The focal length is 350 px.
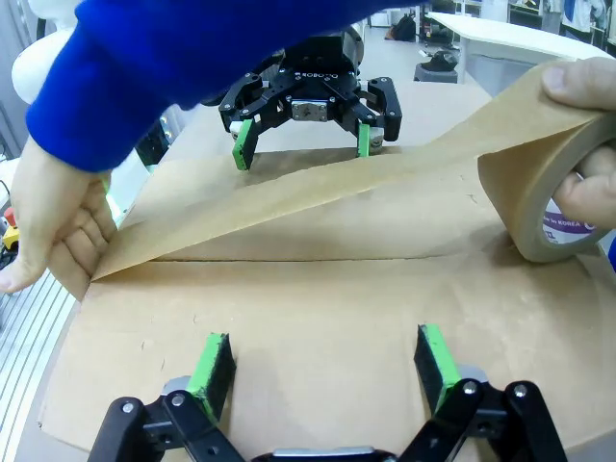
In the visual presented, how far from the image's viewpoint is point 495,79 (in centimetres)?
297.8

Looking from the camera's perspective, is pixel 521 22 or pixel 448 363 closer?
pixel 448 363

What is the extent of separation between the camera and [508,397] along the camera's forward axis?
3.41 inches

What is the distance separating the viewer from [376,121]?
0.26m

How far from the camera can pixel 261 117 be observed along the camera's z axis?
278 millimetres

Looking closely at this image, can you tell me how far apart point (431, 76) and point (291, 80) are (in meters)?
1.83

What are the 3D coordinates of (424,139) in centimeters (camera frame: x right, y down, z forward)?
(17.1, -15.0, 47.9)

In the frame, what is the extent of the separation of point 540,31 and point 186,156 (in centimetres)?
178.5

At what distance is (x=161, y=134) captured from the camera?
1.83 meters

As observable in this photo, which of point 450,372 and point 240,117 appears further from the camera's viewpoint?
point 240,117

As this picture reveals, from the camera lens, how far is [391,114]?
0.847 ft

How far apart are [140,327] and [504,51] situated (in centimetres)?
136.8

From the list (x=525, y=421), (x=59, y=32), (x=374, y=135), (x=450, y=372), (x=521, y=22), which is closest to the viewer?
(x=525, y=421)

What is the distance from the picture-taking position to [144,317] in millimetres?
181

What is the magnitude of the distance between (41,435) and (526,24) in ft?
19.46

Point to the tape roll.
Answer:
(553,197)

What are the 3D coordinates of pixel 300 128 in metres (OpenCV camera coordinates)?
(-0.012, -0.175, 0.521)

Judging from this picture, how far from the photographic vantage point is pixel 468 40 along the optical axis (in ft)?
3.44
